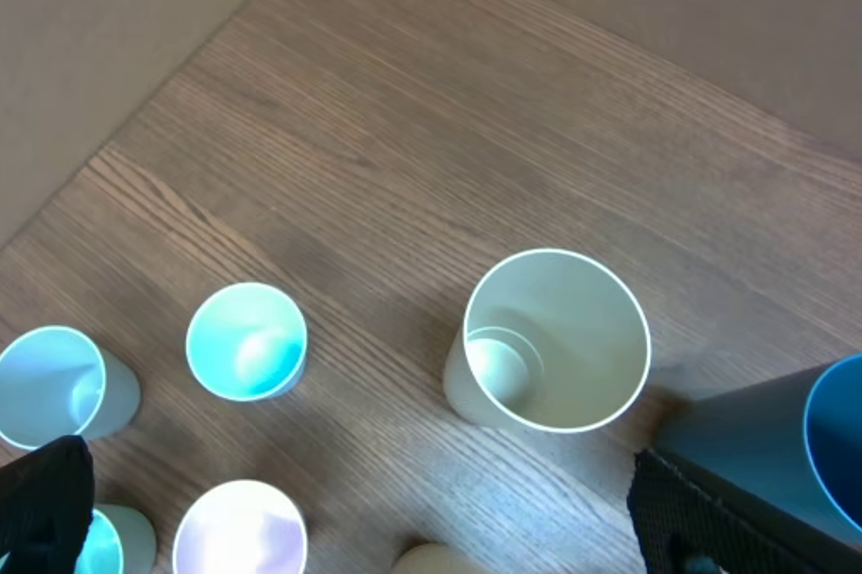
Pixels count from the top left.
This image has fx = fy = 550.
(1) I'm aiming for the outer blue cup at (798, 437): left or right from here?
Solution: Right.
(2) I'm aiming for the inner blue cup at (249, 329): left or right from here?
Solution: Left.
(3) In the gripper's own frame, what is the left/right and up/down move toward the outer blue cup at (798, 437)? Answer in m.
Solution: 0.207 m right and 0.114 m down.
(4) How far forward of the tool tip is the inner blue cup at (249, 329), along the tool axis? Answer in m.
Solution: 0.282 m.
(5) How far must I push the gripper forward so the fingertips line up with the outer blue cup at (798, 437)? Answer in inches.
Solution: 5.0 in.
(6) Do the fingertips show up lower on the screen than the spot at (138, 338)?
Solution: Yes.
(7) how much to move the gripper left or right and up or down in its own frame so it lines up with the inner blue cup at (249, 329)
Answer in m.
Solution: 0.088 m left and 0.150 m down.
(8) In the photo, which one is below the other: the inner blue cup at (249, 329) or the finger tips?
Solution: The finger tips.
